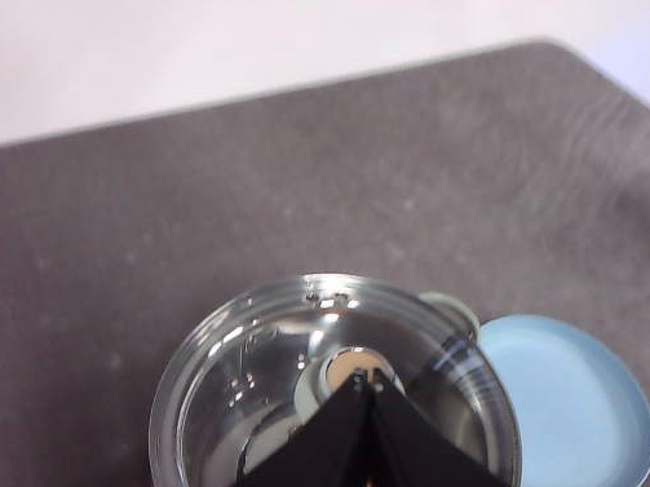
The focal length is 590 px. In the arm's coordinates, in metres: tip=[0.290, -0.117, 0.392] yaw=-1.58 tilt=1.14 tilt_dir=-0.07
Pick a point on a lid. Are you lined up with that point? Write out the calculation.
Lid: pixel (266, 385)
Spot straight below the gripper: below the picture
Offset right in the picture ≈ -0.039 m
Offset up in the picture ≈ 0.184 m
Picture right, in the arm's axes = (cos(yaw), sin(yaw)) = (cos(-1.58), sin(-1.58)) = (-0.009, -1.000)
Picture up, in the arm's axes = (-sin(yaw), cos(yaw)) = (1.000, -0.009)
Move = offset right × picture right + offset up × picture up = -0.039 × (-0.009, -1.000) + 0.184 × (1.000, -0.009) = (0.184, 0.037) m
Target = tip + move = (0.290, -0.117) + (0.184, 0.037) = (0.474, -0.080) m
Length of the move = √(0.184² + 0.037²) = 0.188 m
Lined up (within 0.02 m)? 0.188 ≥ 0.02, so no
